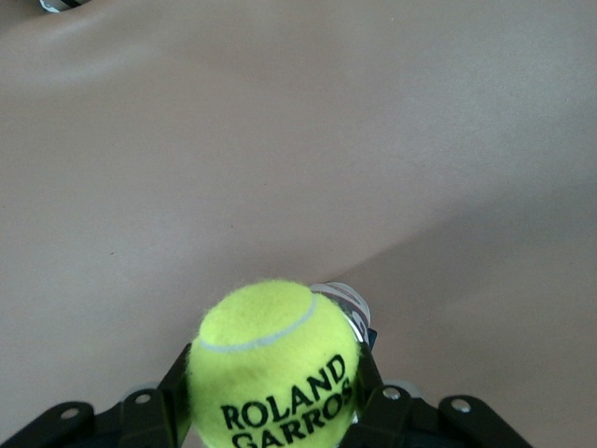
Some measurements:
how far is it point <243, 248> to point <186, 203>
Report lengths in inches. 3.2 in
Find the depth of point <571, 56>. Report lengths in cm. 33.1 cm
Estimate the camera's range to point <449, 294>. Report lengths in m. 0.364 m
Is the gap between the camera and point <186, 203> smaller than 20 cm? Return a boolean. False
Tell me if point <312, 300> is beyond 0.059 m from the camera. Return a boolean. True
